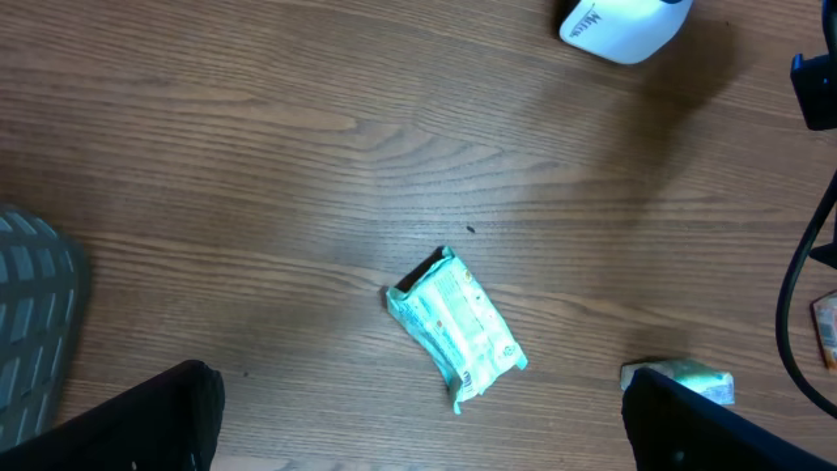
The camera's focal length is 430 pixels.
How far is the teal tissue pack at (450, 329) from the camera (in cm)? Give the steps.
Physical size ≈ 6.6 cm
Edge pixels: (423, 347), (491, 302)
Apparent size = √((491 − 423)² + (347 − 302)²) = 82 px
Depth = focal length × physical size / apparent size = 430 × 6.6 / 82 = 34.6 cm
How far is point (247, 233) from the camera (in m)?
0.337
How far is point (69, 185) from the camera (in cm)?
31.3
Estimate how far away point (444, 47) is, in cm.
37.1
